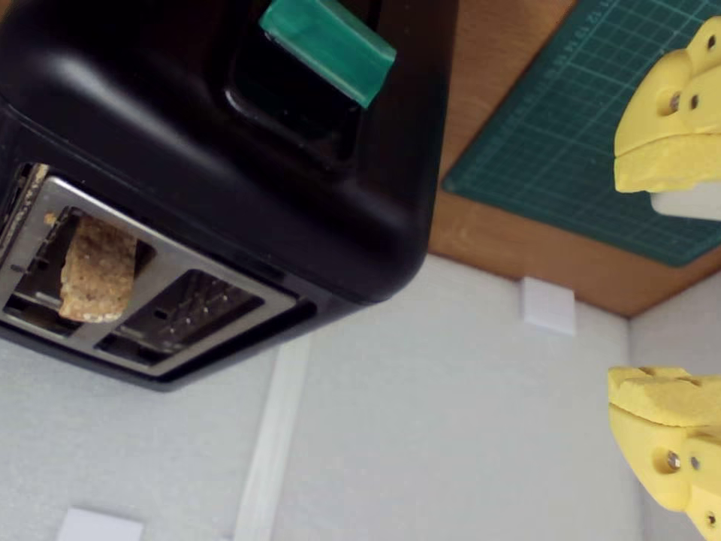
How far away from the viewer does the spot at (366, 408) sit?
64.6 centimeters.
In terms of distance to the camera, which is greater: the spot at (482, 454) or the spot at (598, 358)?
The spot at (598, 358).
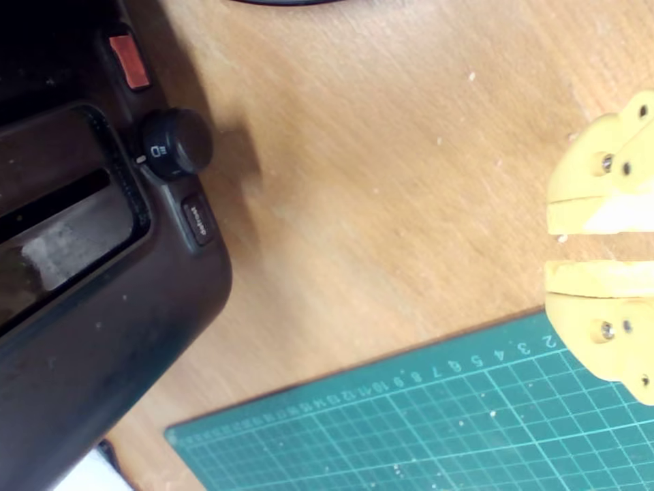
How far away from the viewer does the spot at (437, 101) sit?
26.1 centimeters.
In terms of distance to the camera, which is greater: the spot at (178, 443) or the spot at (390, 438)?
The spot at (178, 443).
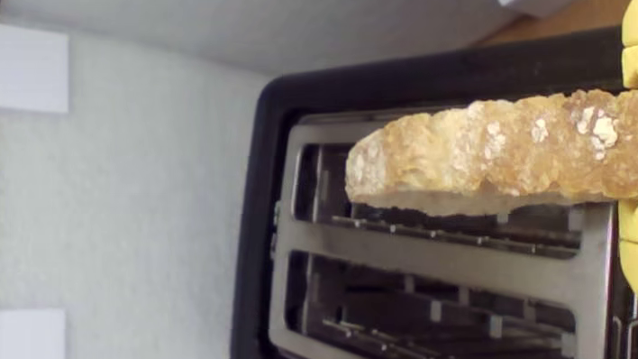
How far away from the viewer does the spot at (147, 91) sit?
52.9 centimeters.
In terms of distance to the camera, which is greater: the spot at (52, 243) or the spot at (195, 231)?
The spot at (195, 231).
